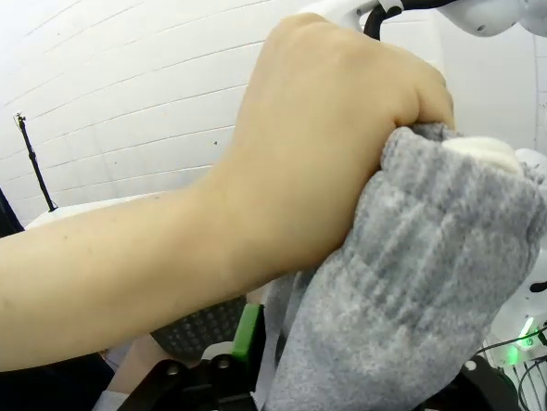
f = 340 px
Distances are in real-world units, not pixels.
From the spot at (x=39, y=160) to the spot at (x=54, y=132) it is 0.30 metres.
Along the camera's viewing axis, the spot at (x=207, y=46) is 1.56 metres out.
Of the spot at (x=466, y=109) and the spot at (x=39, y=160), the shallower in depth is the spot at (x=466, y=109).
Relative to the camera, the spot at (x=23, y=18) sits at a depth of 1.52 metres.
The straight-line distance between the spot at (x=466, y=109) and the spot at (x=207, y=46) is 1.34 metres.
